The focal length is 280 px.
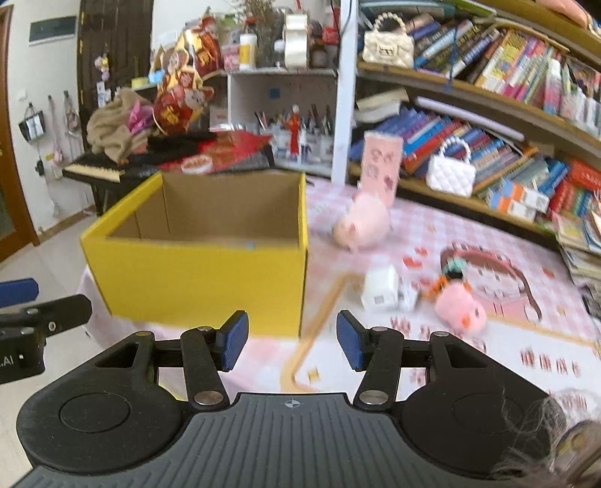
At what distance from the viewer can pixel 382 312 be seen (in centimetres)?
33.6

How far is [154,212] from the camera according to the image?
1.327ft

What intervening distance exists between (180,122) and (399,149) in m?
0.72

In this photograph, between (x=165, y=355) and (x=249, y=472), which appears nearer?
(x=249, y=472)

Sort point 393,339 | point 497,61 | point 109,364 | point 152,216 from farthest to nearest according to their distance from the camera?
point 497,61
point 152,216
point 393,339
point 109,364

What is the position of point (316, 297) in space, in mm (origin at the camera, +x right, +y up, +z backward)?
(33, -61, -359)

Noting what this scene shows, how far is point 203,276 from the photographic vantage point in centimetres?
25.1

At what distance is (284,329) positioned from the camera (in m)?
0.29

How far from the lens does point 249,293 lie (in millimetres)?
262

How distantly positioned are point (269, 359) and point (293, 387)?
0.137ft

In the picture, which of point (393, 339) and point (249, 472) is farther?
point (393, 339)

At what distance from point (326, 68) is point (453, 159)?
0.43 meters

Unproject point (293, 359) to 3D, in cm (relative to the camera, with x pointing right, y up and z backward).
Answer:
(0.3, -11.4, -27.6)

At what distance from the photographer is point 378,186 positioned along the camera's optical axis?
57.6 centimetres

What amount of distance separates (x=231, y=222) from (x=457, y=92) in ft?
2.17

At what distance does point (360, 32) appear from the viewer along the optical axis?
527mm

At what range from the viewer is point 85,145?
183.4 cm

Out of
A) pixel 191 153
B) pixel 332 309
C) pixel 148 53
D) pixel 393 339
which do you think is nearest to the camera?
pixel 393 339

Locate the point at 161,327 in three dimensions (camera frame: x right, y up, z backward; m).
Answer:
(-0.152, -0.092, -0.297)

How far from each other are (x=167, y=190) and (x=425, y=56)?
0.66 metres

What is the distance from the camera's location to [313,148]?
0.87 meters

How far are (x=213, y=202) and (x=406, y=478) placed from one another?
1.456 ft
